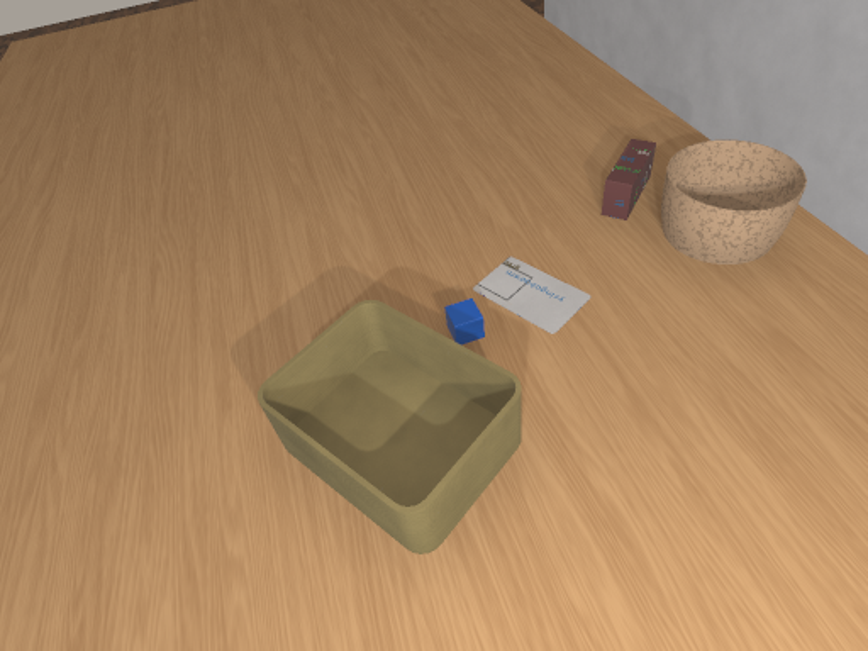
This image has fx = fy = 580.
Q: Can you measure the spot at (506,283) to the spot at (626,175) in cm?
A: 15.2 cm.
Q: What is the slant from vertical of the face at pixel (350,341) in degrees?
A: 0 degrees.
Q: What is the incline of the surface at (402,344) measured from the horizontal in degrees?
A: 90 degrees.
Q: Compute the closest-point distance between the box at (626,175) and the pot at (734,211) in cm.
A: 2.5 cm.
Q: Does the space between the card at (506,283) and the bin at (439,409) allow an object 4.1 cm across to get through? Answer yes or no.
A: Yes.
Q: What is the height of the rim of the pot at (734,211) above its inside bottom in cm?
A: 5.4 cm.
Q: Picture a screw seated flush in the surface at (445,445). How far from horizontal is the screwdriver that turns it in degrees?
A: 90 degrees.
